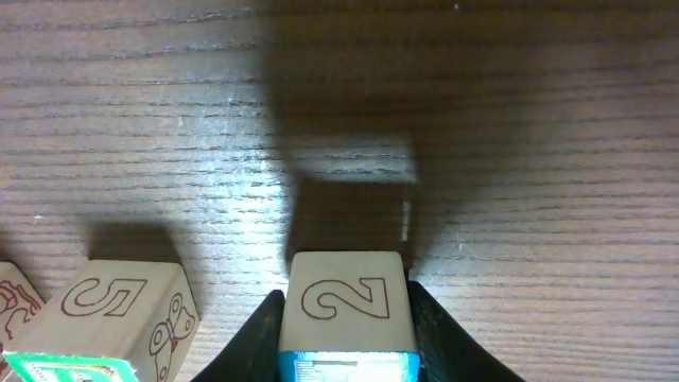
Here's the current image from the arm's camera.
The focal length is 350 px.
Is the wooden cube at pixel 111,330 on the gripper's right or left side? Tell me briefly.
The wooden cube at pixel 111,330 is positioned to the gripper's left.
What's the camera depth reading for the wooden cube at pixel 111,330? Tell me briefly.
The camera is separated from the wooden cube at pixel 111,330 by 3.3 inches.
